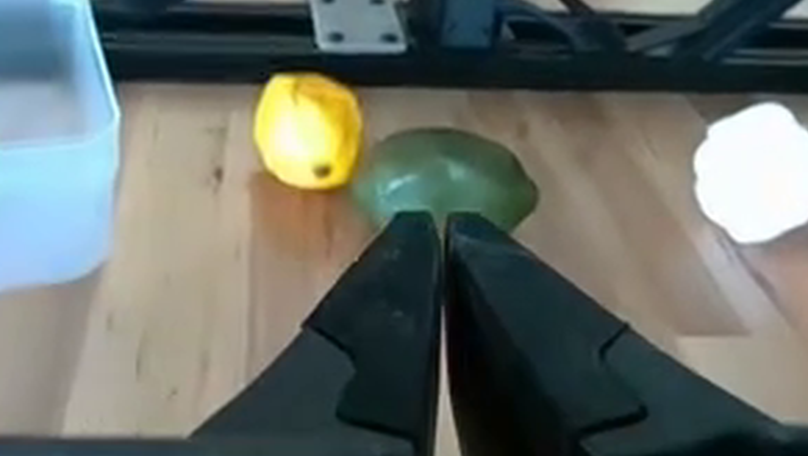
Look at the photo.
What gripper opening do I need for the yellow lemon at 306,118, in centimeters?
5.0 centimeters
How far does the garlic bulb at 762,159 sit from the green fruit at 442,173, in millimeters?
144 millimeters
